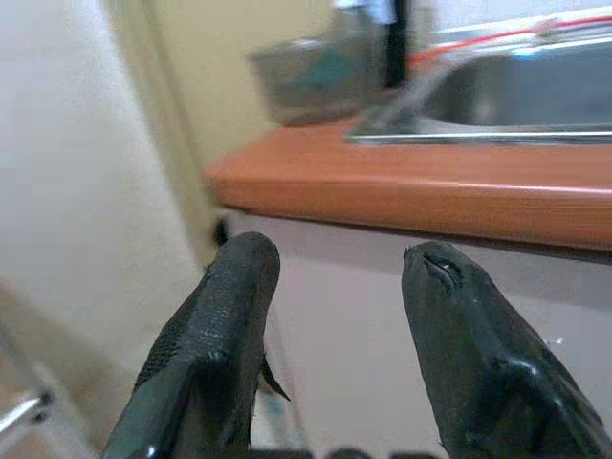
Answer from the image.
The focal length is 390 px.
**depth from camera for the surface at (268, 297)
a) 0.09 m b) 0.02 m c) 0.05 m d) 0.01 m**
a) 0.09 m

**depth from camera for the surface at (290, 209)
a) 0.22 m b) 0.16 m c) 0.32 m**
c) 0.32 m

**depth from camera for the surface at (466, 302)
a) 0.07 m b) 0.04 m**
a) 0.07 m

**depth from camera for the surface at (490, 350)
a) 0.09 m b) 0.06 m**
b) 0.06 m

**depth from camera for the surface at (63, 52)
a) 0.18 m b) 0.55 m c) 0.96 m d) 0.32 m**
c) 0.96 m

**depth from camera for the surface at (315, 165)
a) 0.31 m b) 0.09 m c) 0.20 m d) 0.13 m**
a) 0.31 m

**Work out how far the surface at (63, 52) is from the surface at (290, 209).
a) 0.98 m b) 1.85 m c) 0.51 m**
a) 0.98 m

